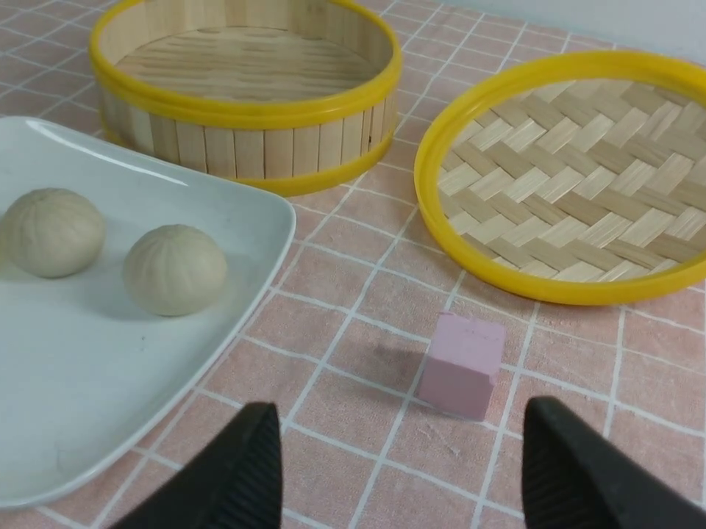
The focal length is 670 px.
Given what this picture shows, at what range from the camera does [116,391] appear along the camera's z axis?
32.3 centimetres

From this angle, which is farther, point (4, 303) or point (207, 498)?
point (4, 303)

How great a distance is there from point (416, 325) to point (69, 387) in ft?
0.591

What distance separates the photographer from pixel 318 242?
424 millimetres

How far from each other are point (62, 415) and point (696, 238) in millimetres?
360

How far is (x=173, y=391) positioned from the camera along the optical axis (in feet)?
1.017

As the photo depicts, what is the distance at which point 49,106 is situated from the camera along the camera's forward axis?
0.533 m

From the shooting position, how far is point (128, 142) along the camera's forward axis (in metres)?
0.460

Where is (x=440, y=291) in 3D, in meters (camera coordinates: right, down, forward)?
(0.052, 0.016, 0.397)

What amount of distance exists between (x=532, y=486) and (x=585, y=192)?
0.374 m

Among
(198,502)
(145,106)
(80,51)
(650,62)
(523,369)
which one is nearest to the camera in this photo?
(198,502)

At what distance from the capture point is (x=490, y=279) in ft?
1.313

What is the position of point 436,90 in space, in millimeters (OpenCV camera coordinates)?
(75, -158, 604)

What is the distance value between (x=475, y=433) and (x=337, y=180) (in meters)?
0.221

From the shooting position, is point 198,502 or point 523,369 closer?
point 198,502

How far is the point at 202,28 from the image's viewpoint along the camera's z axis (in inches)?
23.17

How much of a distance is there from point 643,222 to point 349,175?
200 millimetres

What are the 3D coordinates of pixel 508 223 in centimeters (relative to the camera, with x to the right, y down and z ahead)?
(10.3, -2.7, 44.1)

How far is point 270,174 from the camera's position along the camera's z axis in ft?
1.465

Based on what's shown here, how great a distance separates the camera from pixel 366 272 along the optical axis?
0.405 m

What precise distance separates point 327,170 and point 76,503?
265 millimetres

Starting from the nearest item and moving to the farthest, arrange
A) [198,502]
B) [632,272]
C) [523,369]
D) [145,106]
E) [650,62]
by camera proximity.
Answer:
[198,502], [523,369], [632,272], [145,106], [650,62]

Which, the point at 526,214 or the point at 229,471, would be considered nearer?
the point at 229,471
